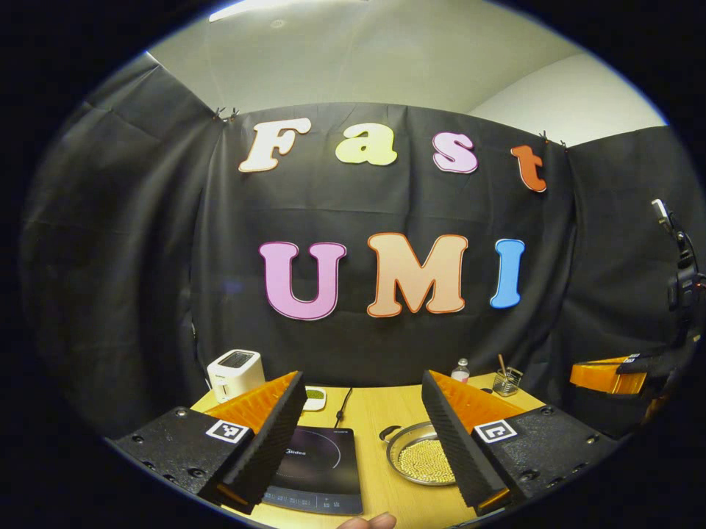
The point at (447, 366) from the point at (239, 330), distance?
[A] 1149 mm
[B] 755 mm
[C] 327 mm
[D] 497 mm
B
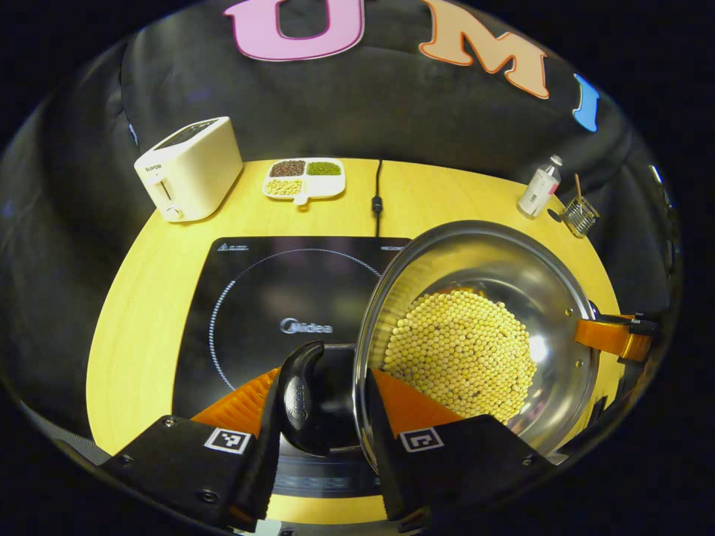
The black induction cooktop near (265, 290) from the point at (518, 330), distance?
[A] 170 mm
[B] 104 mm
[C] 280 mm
C
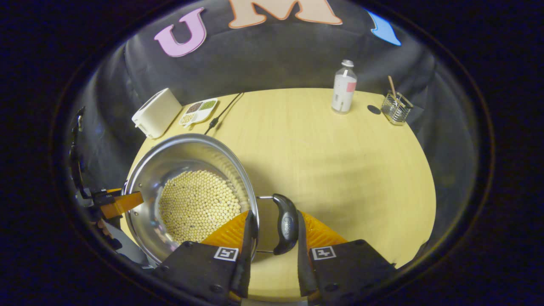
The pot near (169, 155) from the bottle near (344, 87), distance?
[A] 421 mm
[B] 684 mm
A
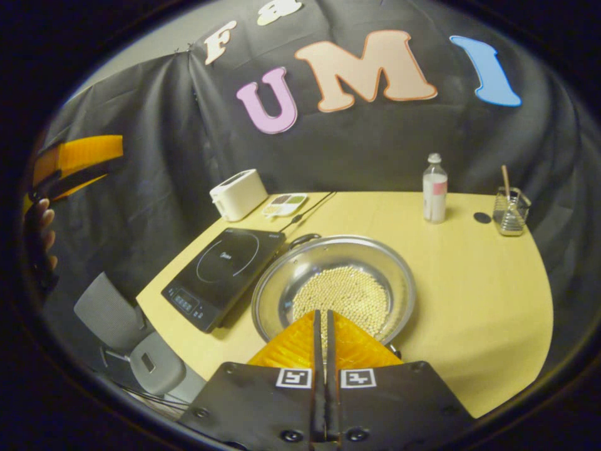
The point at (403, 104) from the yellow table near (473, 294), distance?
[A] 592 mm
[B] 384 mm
A
